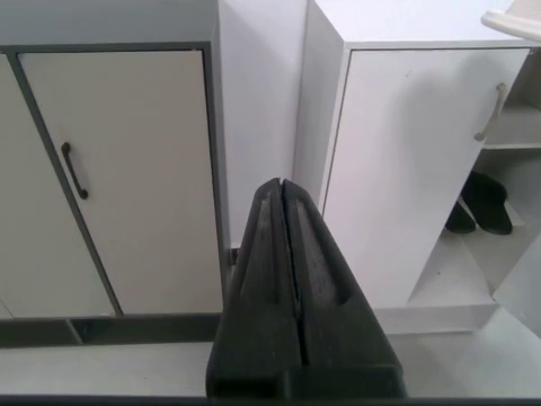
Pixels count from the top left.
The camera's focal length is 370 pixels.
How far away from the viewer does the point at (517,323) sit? approximately 115.6 cm
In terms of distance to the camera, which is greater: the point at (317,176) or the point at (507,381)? the point at (507,381)
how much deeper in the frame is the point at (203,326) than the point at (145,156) approximately 40.8 cm
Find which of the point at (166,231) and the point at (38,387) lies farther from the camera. the point at (38,387)
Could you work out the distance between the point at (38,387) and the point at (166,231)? approximately 63.7 cm
